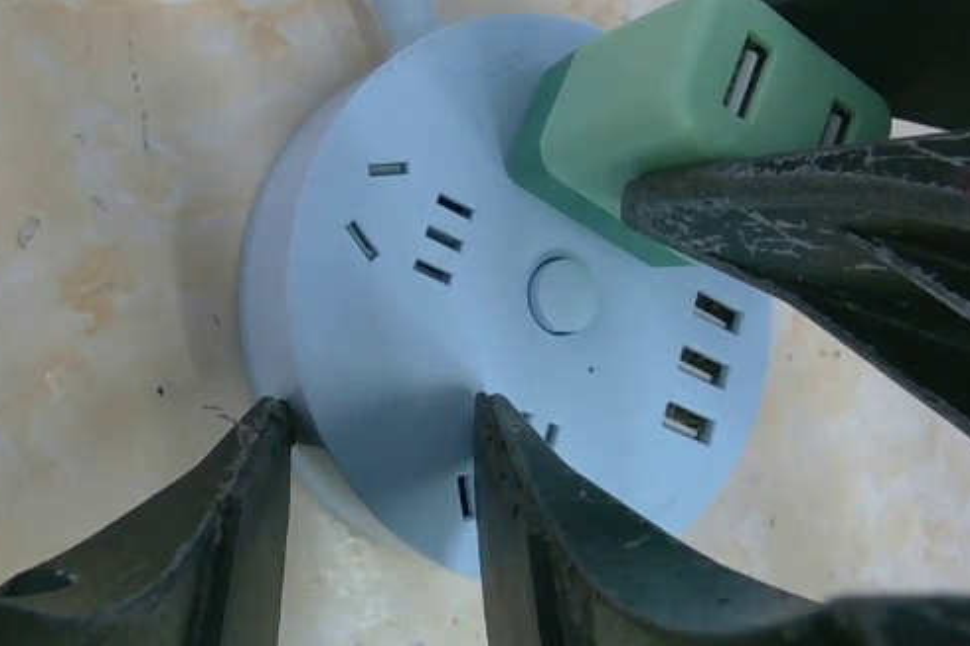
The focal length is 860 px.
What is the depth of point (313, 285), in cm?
13.9
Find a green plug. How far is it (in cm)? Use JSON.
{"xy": [684, 111], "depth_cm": 11.6}
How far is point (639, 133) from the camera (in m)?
0.123
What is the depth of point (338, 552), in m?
0.169
